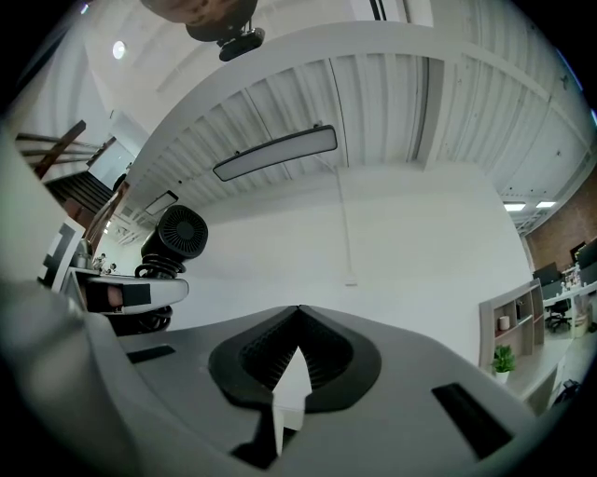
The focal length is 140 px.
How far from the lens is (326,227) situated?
120.8cm

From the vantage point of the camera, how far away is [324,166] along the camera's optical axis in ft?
4.860

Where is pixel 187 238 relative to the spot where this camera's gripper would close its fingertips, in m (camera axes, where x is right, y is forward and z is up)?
(-0.121, 0.031, 0.053)

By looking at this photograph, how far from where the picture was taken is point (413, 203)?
1022 mm

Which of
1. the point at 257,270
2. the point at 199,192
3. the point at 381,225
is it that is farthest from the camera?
the point at 199,192

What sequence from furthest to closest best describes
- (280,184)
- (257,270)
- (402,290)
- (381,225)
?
(280,184) > (257,270) > (381,225) > (402,290)

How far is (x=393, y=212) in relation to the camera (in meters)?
1.056

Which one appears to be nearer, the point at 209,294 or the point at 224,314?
the point at 224,314

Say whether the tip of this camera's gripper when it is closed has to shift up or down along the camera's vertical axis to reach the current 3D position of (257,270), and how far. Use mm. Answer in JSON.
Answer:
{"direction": "down", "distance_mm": 247}

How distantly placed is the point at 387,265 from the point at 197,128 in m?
2.163

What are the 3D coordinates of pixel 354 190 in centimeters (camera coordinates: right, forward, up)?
(54.1, 128.9, 46.6)

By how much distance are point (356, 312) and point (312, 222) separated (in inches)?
32.43

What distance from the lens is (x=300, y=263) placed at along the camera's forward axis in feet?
3.732

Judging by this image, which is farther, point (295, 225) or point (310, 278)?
point (295, 225)

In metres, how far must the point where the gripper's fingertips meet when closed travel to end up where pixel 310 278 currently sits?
0.988

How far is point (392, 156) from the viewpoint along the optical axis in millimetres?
1220

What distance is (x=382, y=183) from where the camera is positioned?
121.6cm

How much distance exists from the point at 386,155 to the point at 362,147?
294mm

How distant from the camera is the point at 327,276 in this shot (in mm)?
1016

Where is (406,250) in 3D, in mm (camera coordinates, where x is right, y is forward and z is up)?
(798, 897, -91)

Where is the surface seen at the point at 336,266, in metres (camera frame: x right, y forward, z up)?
(0.282, 1.027, -0.219)

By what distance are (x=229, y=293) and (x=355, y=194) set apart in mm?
1559

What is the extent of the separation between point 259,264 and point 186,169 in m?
1.698

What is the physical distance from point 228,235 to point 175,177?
132.9 cm

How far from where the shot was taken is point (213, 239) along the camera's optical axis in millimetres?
1680

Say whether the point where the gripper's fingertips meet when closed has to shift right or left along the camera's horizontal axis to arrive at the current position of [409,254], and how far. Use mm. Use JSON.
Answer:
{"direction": "right", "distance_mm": 822}

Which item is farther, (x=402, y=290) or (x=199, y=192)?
(x=199, y=192)
